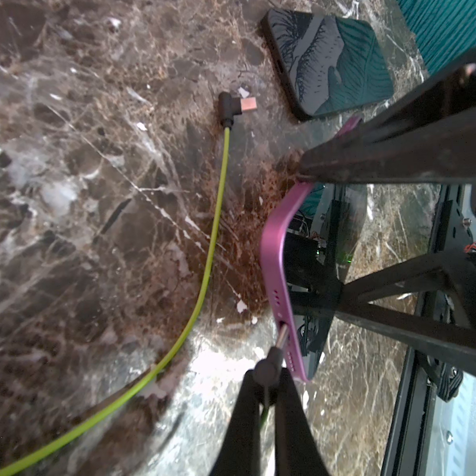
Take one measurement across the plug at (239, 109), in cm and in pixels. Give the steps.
Physical size ≈ 1.9 cm
Endpoints: (218, 109), (255, 109)
Size in pixels = 255 - 218 = 37 px
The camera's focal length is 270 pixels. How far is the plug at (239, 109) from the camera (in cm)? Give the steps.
Depth = focal length · physical size / size in pixels = 270 · 1.9 / 37 = 13.9 cm
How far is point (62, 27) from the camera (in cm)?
10.6
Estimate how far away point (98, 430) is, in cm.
9.4
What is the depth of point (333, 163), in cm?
9.1
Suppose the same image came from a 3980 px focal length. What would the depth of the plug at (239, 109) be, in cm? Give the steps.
Depth = focal length · physical size / size in pixels = 3980 · 1.9 / 37 = 204.4 cm
